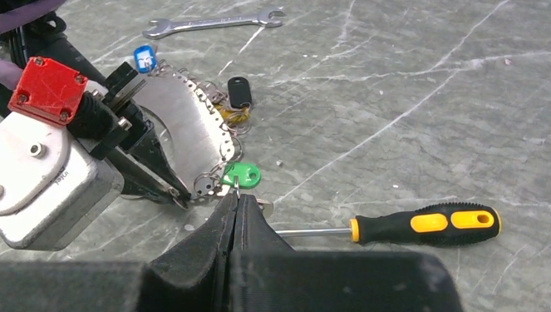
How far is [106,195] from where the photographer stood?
0.461ft

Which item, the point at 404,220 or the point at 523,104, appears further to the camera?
the point at 523,104

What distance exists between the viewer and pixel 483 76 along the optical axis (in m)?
0.373

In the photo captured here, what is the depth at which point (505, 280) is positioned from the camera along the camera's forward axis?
0.847 feet

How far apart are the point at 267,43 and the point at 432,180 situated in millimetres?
232

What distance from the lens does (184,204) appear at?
29.4cm

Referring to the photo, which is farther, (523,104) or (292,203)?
(523,104)

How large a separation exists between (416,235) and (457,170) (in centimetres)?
8.6

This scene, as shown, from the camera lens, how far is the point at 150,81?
1.259ft

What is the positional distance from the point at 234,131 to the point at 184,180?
0.227ft

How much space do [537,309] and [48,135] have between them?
0.995ft

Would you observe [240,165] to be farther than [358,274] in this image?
Yes

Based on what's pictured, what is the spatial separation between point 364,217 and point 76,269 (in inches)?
10.08

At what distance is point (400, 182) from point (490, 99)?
0.137m

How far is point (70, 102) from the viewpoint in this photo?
0.117 metres

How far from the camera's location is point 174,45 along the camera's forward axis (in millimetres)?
422

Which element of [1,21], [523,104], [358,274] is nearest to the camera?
[358,274]

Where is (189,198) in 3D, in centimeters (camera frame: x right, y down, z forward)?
(-7.3, 3.6, 29.9)

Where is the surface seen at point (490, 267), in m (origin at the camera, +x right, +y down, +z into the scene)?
(0.153, 0.079, 0.264)

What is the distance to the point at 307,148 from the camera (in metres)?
0.329

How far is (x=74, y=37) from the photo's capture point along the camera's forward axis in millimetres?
440

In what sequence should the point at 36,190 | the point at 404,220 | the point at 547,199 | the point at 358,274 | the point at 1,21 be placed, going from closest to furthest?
the point at 358,274 → the point at 36,190 → the point at 1,21 → the point at 404,220 → the point at 547,199

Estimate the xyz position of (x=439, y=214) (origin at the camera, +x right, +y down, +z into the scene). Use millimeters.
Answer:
(114, 41, 258)
